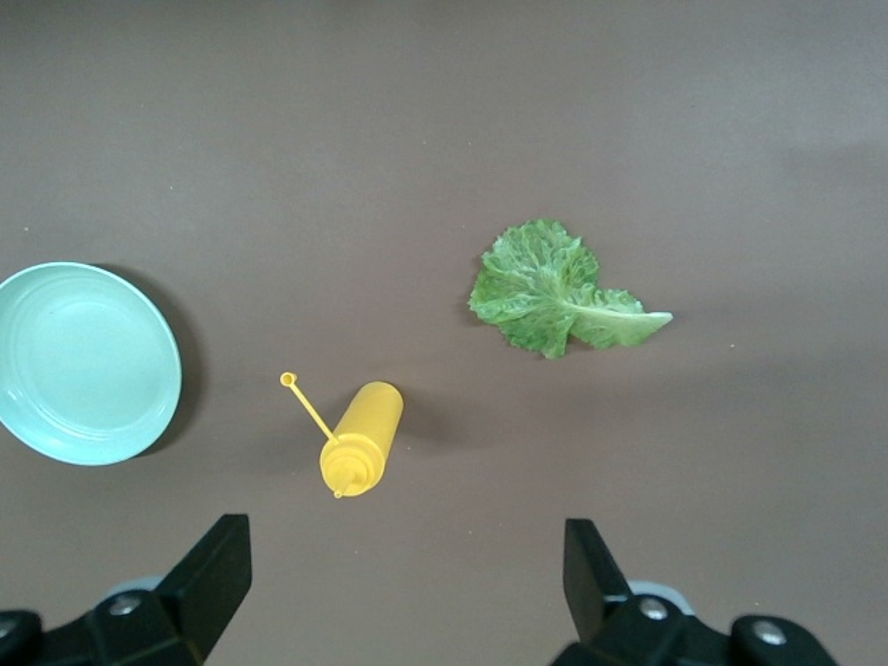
Question: If the green lettuce leaf were turned to face toward the yellow squeeze bottle at pixel column 358, row 444, which way would it face in the image, right or left?
Options: left | right
Answer: left

Question: If this image were rotated a full 360 degrees, on which side of the yellow squeeze bottle at pixel column 358, row 444 would the green lettuce leaf be, right or left?
Options: left | right
Answer: right

